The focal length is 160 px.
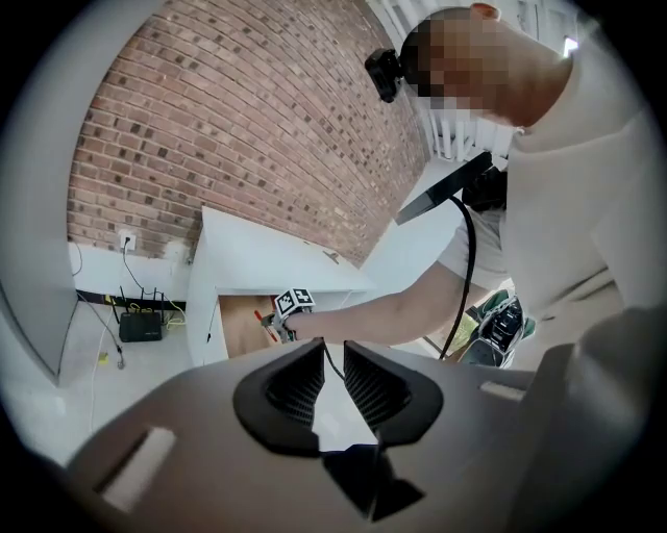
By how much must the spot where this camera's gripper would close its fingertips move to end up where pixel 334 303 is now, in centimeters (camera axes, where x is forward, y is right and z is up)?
(103.4, -0.2, -24.3)

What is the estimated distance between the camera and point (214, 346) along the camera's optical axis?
1.442 ft

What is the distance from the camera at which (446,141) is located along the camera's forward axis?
1.341m

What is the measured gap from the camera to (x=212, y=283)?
0.392m

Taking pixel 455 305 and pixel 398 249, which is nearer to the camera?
pixel 455 305

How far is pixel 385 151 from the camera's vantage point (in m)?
1.279

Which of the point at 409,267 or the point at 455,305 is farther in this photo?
the point at 409,267

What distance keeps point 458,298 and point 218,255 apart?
2.052 ft

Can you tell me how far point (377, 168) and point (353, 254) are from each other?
3.462 ft

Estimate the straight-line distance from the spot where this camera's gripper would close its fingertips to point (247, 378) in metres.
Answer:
0.071

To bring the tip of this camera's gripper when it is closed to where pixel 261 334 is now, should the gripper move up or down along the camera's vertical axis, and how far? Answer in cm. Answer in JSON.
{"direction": "down", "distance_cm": 24.2}

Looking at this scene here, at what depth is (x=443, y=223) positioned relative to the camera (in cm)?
176.7

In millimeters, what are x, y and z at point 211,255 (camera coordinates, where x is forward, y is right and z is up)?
(424, -386, 26)

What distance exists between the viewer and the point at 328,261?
1162mm

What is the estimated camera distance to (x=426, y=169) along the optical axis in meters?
1.937

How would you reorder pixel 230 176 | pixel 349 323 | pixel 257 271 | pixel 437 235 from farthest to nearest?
pixel 437 235
pixel 230 176
pixel 257 271
pixel 349 323

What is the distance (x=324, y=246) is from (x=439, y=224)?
5.023 ft

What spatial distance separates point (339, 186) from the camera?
4.000 feet

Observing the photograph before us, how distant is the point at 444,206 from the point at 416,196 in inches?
16.71

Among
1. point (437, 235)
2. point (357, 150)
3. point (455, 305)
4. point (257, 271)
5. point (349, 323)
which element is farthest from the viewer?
point (437, 235)

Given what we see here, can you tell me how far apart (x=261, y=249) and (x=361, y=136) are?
115.0 cm

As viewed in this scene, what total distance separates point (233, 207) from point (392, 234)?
1.966 meters

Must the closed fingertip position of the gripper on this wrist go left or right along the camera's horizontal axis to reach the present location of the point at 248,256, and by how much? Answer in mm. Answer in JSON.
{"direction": "left", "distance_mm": 337}

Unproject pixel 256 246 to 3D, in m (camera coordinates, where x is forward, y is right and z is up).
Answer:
(0.684, -0.354, 0.081)

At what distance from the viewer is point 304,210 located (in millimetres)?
1150

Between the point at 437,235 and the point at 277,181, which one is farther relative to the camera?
the point at 437,235

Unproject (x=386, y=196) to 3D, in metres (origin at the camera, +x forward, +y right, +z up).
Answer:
(1.708, 0.620, 0.794)
